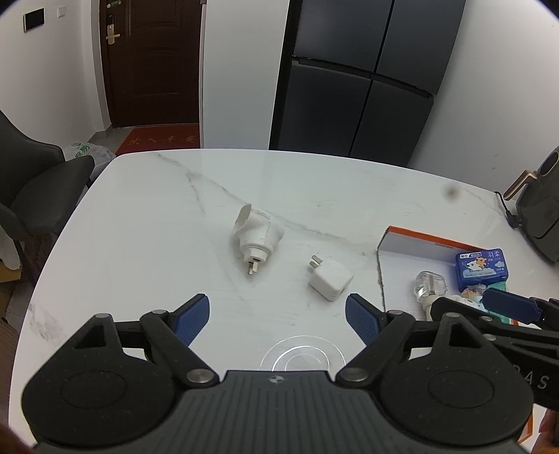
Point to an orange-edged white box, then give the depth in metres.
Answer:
(419, 244), 0.353 metres

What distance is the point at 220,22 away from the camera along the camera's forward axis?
0.780 meters

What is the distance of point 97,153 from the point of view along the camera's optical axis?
4.509 ft

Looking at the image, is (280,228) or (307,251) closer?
(280,228)

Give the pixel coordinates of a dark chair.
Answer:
(38, 182)

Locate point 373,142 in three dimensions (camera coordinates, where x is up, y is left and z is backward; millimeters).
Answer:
(537, -526, -1313)

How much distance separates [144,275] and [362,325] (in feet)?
0.890

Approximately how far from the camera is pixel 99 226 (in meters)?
0.332

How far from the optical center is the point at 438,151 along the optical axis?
1190mm

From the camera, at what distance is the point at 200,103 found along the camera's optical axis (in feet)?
3.546

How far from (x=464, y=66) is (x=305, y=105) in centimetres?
89.4

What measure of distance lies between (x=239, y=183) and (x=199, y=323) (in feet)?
1.114

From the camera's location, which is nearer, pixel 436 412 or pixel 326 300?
pixel 436 412

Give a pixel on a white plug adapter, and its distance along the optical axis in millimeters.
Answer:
(257, 237), 304 millimeters

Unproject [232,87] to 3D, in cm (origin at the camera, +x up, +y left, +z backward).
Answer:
(68.2, 20.7, -102.5)

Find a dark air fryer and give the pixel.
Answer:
[540,206]

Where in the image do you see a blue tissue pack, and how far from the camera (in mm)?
(481,267), 312 mm

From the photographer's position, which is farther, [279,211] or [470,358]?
[279,211]

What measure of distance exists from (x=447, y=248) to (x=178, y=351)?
411 millimetres

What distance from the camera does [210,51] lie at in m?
0.879

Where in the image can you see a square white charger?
(330,278)

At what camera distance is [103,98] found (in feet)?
5.290

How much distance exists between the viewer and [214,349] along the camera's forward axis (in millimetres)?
250
